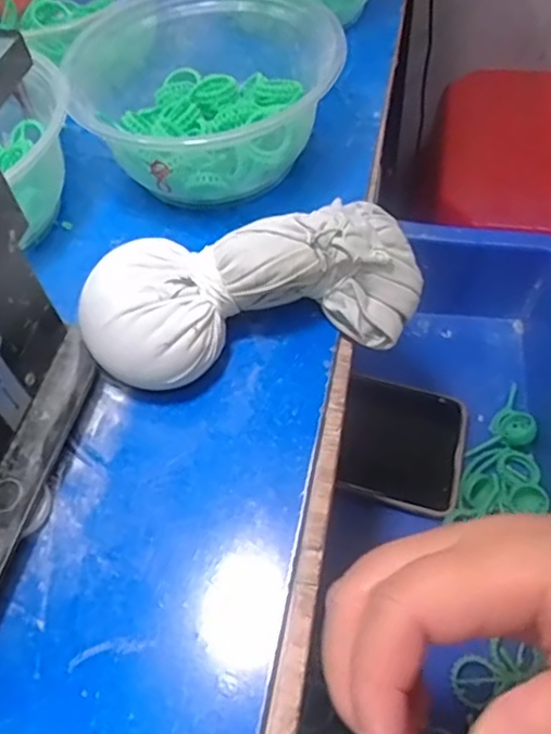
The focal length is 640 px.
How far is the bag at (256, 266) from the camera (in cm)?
26.4
